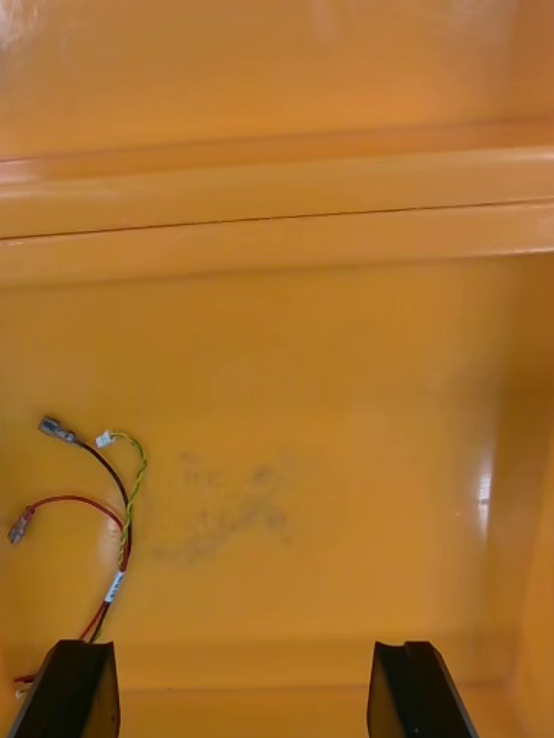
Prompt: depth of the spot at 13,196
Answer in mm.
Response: 161 mm or so.

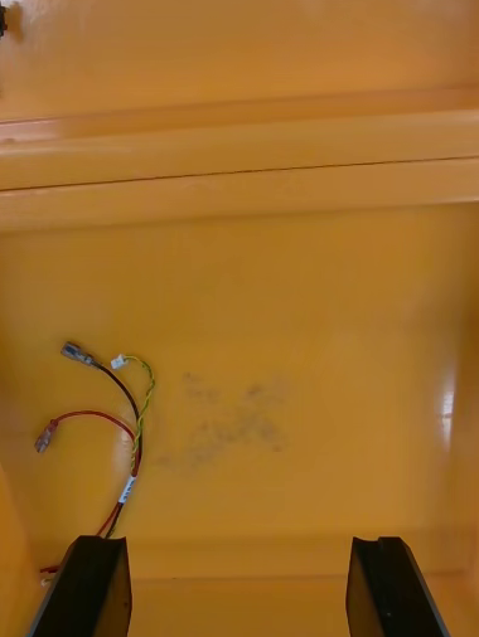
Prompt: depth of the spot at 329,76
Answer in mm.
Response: 208 mm or so.

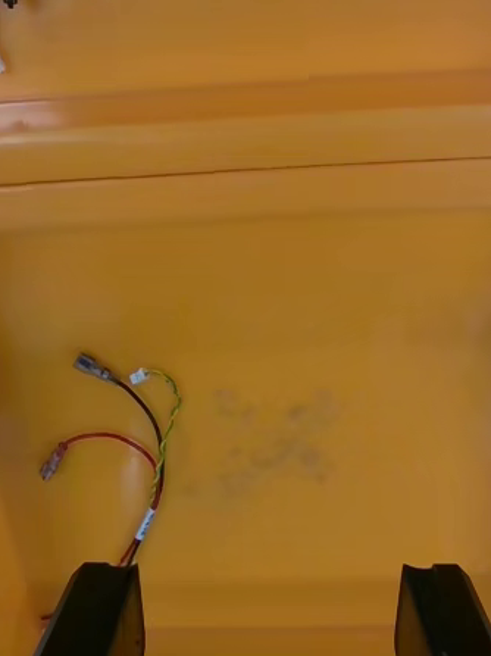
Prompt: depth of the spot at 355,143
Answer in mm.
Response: 161 mm or so.

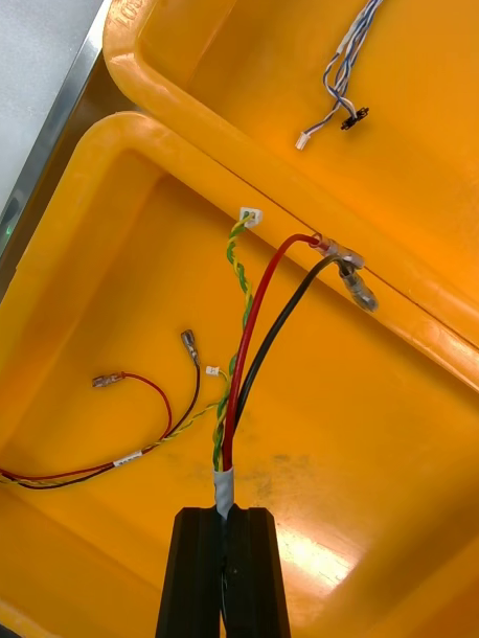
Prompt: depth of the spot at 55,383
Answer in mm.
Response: 278 mm or so.

